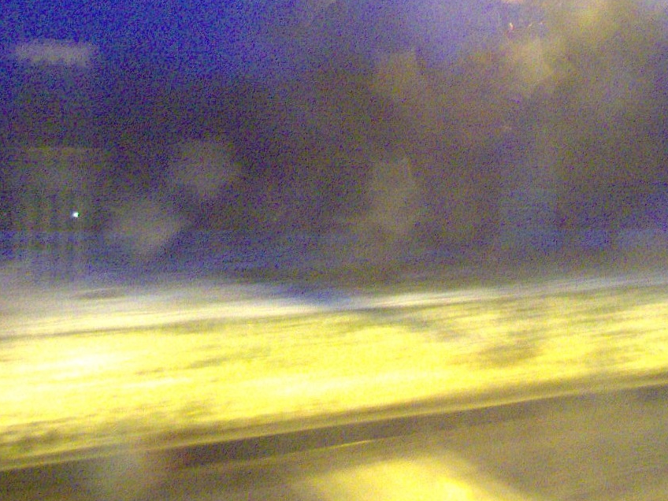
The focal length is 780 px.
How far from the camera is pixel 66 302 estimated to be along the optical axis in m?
12.2

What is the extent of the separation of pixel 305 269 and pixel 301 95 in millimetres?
3849

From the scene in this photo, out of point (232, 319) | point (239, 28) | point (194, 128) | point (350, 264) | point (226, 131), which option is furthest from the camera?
point (226, 131)

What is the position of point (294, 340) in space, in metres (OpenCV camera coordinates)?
(-0.39, 0.90, 8.49)

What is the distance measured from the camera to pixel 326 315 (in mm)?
10389

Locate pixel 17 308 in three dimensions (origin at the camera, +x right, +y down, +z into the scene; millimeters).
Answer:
(-4105, 711, 11550)

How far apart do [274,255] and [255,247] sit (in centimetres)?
267

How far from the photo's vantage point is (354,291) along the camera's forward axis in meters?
14.3

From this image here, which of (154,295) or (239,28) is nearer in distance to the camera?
(154,295)

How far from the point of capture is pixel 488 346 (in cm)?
758

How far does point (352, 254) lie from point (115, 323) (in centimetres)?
1376

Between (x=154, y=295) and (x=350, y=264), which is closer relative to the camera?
(x=154, y=295)

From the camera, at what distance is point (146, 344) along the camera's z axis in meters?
8.39

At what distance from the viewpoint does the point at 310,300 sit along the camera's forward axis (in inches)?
524

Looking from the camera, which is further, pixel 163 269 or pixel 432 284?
pixel 163 269

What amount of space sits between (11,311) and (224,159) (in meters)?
67.4

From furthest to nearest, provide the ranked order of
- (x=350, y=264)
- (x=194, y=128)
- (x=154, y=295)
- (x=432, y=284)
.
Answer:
(x=194, y=128) → (x=350, y=264) → (x=432, y=284) → (x=154, y=295)

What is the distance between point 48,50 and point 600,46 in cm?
1753

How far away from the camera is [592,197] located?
2846 cm

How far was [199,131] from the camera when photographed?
972 inches

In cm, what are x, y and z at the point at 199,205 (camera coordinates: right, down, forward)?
(-1111, -374, 7006)

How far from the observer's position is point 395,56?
60.7 feet

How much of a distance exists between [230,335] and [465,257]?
45.6ft
